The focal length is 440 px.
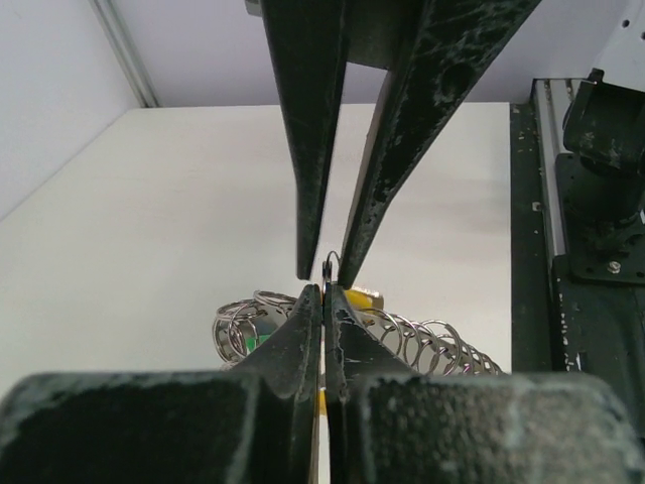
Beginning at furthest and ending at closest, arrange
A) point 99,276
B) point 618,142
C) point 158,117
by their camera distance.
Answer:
point 158,117, point 99,276, point 618,142

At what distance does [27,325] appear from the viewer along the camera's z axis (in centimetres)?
47.9

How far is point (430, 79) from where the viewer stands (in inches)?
3.92

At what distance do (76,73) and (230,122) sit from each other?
275mm

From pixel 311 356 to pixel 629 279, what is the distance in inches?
15.62

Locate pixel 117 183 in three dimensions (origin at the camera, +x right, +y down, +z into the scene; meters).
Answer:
(-0.312, -0.089, 0.665)

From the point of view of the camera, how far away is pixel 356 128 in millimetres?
661

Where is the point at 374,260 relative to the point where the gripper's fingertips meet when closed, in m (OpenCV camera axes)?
(0.054, 0.001, 0.310)

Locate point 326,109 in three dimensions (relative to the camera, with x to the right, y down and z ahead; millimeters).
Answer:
(1, -33, 108)

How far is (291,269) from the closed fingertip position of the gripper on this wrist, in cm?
32.3

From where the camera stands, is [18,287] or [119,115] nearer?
[18,287]

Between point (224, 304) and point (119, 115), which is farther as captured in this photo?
point (119, 115)

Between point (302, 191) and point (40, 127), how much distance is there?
0.737 meters

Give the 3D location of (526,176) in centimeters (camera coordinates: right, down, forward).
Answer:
(24.6, -7.8, 51.8)

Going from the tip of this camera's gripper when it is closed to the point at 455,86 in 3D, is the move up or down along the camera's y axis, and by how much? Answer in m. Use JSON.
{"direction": "up", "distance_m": 0.054}

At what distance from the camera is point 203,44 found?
2.578 ft

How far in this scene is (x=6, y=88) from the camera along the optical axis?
0.638 metres

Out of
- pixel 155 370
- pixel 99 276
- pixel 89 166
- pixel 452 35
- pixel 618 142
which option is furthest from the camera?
pixel 89 166

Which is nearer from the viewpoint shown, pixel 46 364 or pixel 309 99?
pixel 309 99

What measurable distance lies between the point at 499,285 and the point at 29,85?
0.727m

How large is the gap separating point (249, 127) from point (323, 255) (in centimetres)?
33.8

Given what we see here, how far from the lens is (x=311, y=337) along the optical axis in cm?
9.8

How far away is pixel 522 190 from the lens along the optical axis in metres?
0.502

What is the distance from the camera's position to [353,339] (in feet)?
0.314

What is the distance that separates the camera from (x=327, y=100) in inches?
4.17

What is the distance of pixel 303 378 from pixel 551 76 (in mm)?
743

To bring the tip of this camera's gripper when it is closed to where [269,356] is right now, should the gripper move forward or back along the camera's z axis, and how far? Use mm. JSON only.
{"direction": "back", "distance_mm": 63}
